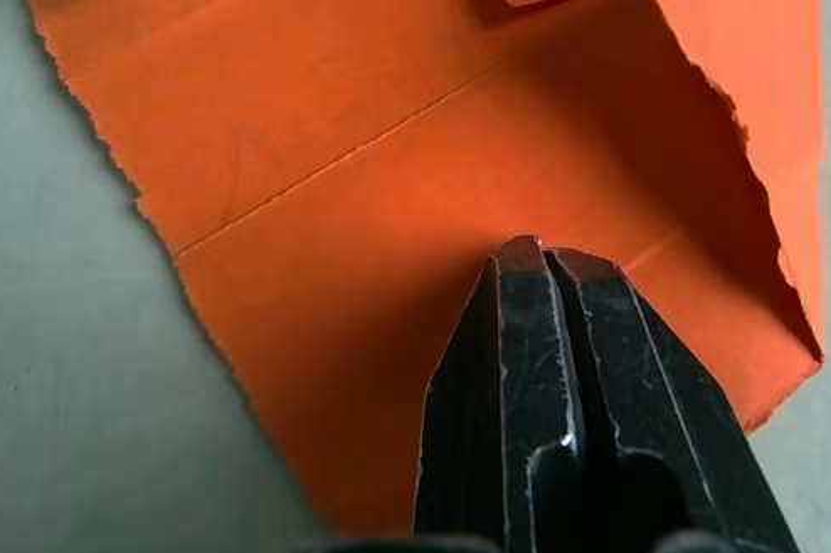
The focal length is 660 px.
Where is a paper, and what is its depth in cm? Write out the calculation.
Pixel: (350, 79)
Opposite edges: (161, 237), (820, 40)
Size in pixels = sqrt((820 - 161)**2 + (237 - 40)**2) = 688 px
Actual size ~ 12.6 cm
Depth = focal length * actual size / size in pixels = 660 * 12.6 / 688 = 12.1 cm
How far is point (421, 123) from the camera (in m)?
0.118
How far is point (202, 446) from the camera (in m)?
0.096
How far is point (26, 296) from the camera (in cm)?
10.4
